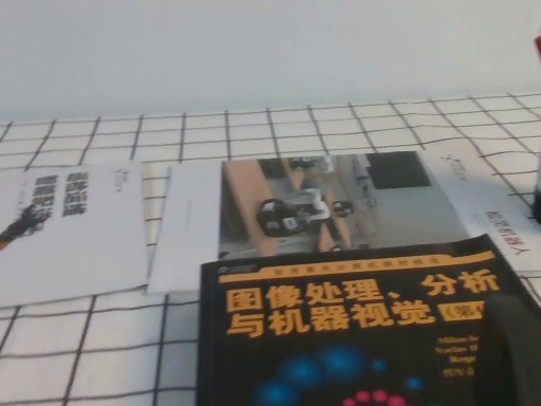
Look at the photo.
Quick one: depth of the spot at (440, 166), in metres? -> Depth: 0.594 m.
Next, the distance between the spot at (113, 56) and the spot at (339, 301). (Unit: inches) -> Around 18.4 in, point to point.
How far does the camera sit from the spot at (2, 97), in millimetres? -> Around 730 mm.
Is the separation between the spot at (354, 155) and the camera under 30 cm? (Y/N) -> N
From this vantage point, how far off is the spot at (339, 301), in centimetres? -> Maybe 36.3 cm.
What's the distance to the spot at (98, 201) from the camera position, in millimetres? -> 553 mm from the camera.
